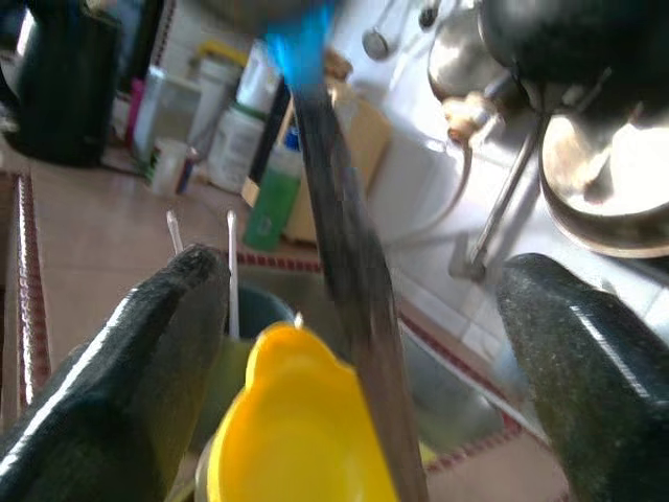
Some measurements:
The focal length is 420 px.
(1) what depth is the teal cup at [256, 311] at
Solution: 32.6 cm
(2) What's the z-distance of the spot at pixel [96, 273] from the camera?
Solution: 44.1 cm
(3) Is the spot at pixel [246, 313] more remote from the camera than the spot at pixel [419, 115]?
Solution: nope
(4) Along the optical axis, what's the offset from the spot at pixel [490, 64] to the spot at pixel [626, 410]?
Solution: -51.6 cm
